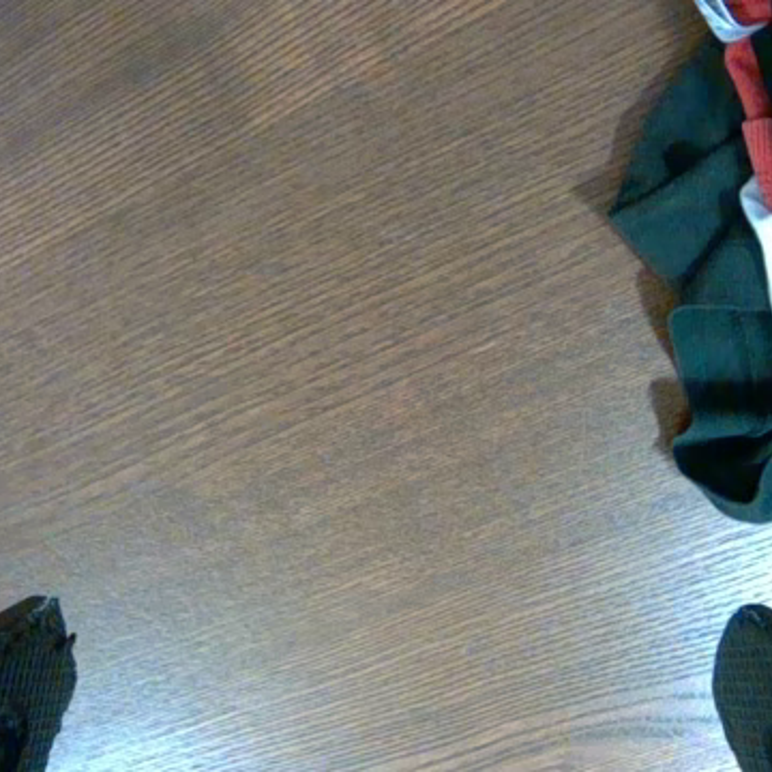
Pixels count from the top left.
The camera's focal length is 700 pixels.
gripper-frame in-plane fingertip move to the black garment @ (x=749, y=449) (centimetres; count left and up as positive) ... [-12.3, -4.9]
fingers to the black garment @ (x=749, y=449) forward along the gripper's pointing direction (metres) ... 0.138
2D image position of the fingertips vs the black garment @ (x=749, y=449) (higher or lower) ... lower
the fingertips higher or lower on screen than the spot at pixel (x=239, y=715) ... higher
